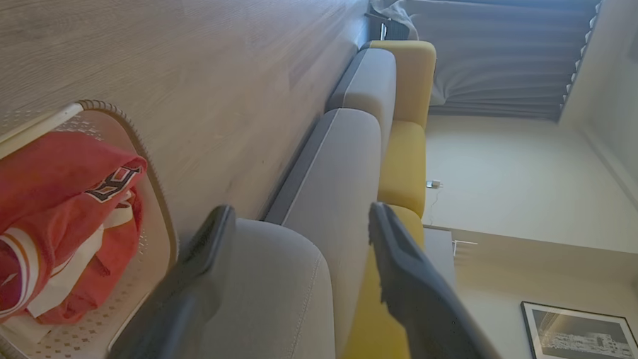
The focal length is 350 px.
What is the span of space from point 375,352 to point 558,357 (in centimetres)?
137.8

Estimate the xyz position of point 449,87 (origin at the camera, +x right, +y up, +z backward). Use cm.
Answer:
(145.6, 103.2, -387.3)

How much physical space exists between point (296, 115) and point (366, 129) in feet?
1.214

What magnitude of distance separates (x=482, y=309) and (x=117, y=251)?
2.317 meters

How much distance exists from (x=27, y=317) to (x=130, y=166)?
22.2cm

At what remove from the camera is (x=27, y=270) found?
0.933 feet

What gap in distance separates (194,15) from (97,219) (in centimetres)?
54.2

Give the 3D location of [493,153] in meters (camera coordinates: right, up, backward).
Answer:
(1.688, 0.254, -3.371)

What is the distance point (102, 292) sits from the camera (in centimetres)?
41.7

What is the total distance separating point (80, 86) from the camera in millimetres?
473

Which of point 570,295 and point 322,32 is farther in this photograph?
point 570,295

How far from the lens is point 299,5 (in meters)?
1.385

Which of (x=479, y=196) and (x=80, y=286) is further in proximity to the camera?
(x=479, y=196)

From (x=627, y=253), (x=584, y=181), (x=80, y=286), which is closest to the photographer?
(x=80, y=286)

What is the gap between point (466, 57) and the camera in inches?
146.56

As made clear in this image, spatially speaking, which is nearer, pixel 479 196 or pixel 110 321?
pixel 110 321

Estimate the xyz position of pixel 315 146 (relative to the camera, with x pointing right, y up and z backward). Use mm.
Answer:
(-21, 143, -1519)

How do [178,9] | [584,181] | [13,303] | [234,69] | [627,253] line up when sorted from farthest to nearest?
1. [584,181]
2. [627,253]
3. [234,69]
4. [178,9]
5. [13,303]

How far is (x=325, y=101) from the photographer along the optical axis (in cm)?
199.4

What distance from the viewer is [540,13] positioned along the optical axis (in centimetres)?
350.4

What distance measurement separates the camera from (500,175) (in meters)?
3.046

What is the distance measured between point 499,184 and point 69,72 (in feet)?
10.172

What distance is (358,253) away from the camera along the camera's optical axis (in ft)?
3.709
